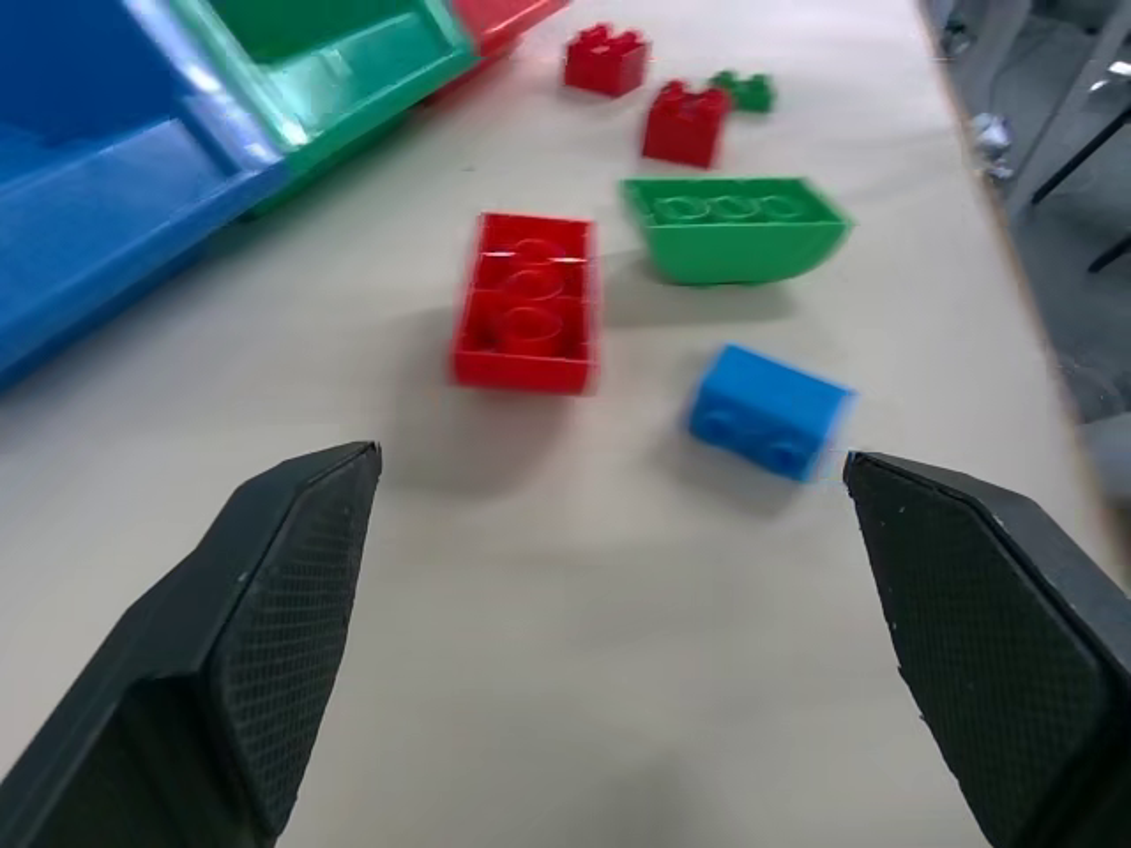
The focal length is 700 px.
If a box is put right beside the blue block located at (764, 410) on its left-hand side in the picture, is it horizontally closer to the blue studded plastic brick located at (131, 158) than the blue block located at (764, 410) is?
(a) no
(b) yes
Answer: b
If a card slides sideways across the lens and the blue studded plastic brick located at (131, 158) is still visible after the blue block located at (764, 410) is hidden, which side did the card come from, left or right?
(a) right
(b) left
Answer: a
In a top-to-bottom list of what's in the photo, would the blue block located at (764, 410) be placed ahead of the blue studded plastic brick located at (131, 158)?
(a) no
(b) yes
Answer: a
